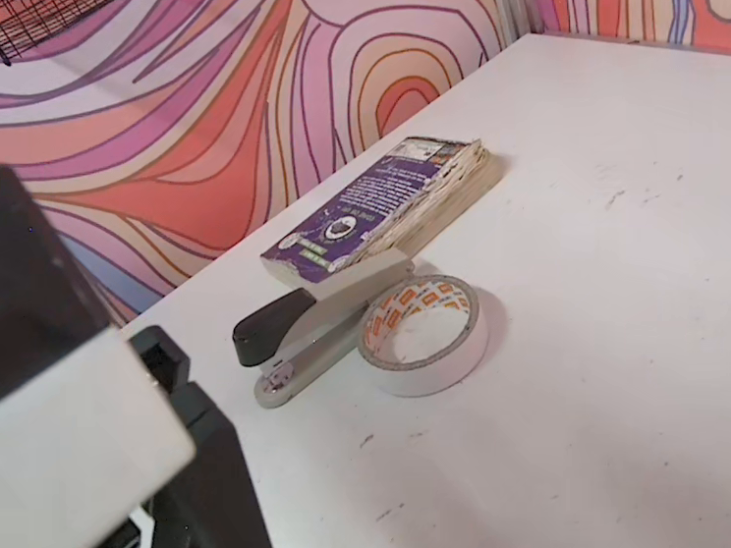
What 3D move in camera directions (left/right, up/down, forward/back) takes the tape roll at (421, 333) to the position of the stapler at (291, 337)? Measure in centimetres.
left 9.3 cm, then down 0.3 cm, then forward 0.7 cm
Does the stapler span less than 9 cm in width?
yes
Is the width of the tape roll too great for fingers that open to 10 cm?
no
